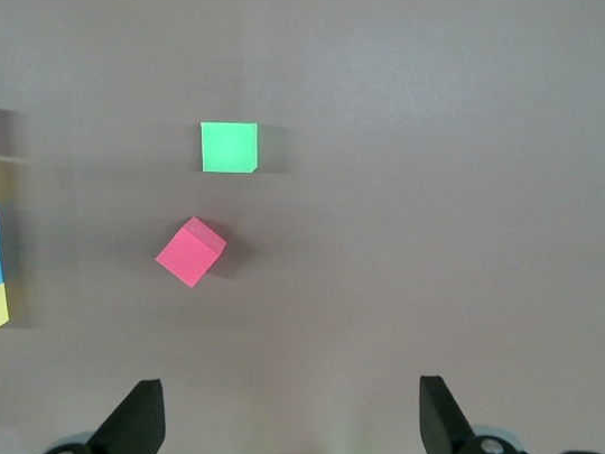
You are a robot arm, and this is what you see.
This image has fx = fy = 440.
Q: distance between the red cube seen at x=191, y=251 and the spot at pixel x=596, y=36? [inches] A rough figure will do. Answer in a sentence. The distance separating the red cube seen at x=191, y=251 and the spot at pixel x=596, y=36 is roughly 24 in.
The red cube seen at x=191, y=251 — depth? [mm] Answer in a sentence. The camera sees the red cube seen at x=191, y=251 at a depth of 566 mm.
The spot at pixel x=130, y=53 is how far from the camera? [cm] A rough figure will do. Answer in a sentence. From the lens, the spot at pixel x=130, y=53 is about 57 cm away.
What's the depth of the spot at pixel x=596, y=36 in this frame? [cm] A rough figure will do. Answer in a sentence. The depth of the spot at pixel x=596, y=36 is 55 cm.
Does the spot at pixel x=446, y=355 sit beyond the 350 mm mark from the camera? yes
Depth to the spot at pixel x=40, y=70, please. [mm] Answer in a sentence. The range from the camera to the spot at pixel x=40, y=70 is 572 mm.
